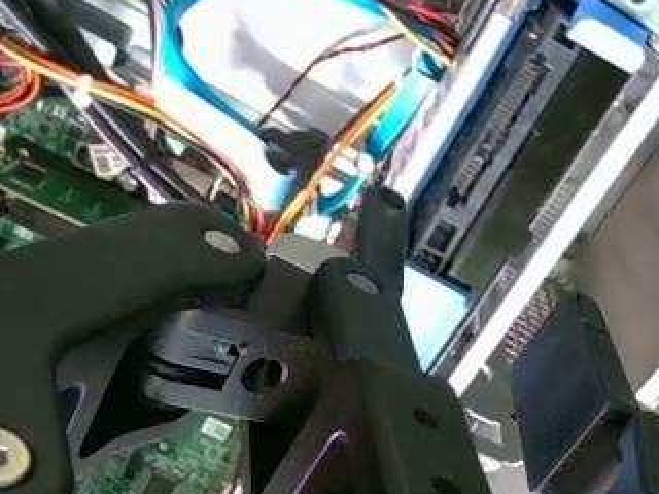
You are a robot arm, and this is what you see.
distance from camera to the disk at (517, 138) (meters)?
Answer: 0.190 meters.
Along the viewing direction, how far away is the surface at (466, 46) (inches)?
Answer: 8.6 inches.
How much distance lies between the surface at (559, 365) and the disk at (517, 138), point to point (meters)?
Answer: 0.064 meters.
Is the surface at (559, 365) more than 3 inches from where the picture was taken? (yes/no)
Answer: Yes.
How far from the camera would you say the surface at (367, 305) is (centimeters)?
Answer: 11.4 centimeters.
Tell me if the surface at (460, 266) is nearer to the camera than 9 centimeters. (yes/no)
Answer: No.
